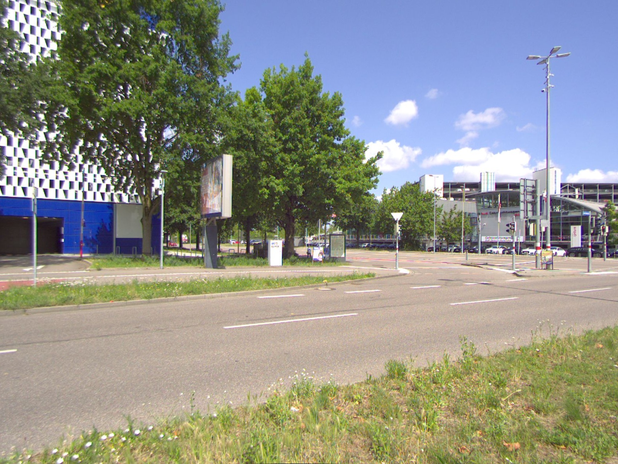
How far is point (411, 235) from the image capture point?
240ft

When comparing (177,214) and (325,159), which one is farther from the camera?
(177,214)

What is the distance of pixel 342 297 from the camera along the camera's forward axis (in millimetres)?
10230

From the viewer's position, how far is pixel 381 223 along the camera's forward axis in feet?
233

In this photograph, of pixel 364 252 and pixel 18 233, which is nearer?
pixel 18 233

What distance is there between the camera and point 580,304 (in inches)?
368

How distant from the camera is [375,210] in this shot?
244 feet

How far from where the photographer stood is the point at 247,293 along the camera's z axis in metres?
11.0

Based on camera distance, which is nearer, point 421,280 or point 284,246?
point 421,280

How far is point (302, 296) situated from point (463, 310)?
13.3 feet

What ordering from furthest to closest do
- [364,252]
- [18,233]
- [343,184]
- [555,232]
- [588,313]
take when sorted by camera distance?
1. [555,232]
2. [364,252]
3. [18,233]
4. [343,184]
5. [588,313]

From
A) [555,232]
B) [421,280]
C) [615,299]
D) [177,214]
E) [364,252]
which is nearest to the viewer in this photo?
[615,299]

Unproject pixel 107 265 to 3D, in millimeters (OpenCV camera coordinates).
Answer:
(-9324, 1468, 17329)

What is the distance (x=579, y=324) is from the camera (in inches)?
271

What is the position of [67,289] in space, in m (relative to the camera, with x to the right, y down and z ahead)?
(-5.71, 1.30, 8.87)

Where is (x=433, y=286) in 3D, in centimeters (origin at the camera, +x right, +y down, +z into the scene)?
(433, 182, 1339)

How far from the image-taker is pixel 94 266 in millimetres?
16937

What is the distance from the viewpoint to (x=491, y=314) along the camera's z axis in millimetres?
7964

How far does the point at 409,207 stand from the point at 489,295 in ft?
194

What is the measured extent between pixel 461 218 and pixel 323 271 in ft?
174

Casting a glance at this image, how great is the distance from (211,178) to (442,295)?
12.6 metres

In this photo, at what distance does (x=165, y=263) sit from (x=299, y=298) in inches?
434

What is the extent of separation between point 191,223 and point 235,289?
180 feet
